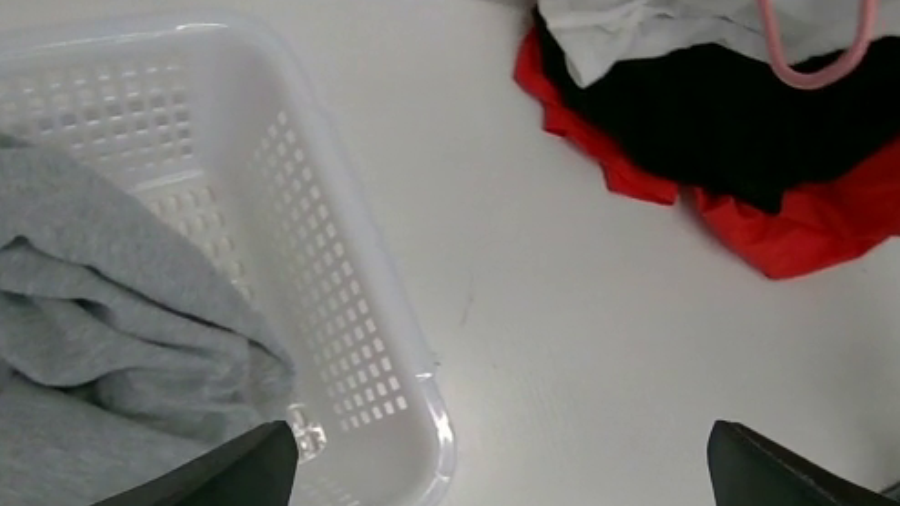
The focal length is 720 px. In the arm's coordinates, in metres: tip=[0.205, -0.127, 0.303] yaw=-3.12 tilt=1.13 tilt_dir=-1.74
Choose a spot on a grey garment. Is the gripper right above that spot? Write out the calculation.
Grey garment: pixel (92, 357)
Spot straight below the gripper: (319, 474)
Error right in the image ≈ -0.111 m
Error up in the image ≈ 0.048 m
Image right, in the arm's axes = (cos(yaw), sin(yaw)) = (cos(-3.12), sin(-3.12)) = (-1.000, -0.022)
Image up, in the arm's axes = (-sin(yaw), cos(yaw)) = (0.022, -1.000)
Move = error right * image right + error up * image up = -0.111 * (-1.000, -0.022) + 0.048 * (0.022, -1.000) = (0.112, -0.046) m
Goal = tip + move = (0.205, -0.127) + (0.112, -0.046) = (0.317, -0.173) m
Distance to move = sqrt(0.112^2 + (-0.046)^2) = 0.121 m
Lined up (within 0.02 m)? 0.121 >= 0.02, so no
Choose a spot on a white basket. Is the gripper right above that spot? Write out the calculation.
White basket: pixel (194, 111)
Spot straight below the gripper: (319, 474)
Error right in the image ≈ -0.080 m
Error up in the image ≈ 0.188 m
Image right, in the arm's axes = (cos(yaw), sin(yaw)) = (cos(-3.12), sin(-3.12)) = (-1.000, -0.022)
Image up, in the arm's axes = (-sin(yaw), cos(yaw)) = (0.022, -1.000)
Move = error right * image right + error up * image up = -0.080 * (-1.000, -0.022) + 0.188 * (0.022, -1.000) = (0.084, -0.186) m
Goal = tip + move = (0.205, -0.127) + (0.084, -0.186) = (0.289, -0.313) m
Distance to move = sqrt(0.084^2 + (-0.186)^2) = 0.204 m
Lined up (within 0.02 m)? 0.204 >= 0.02, so no
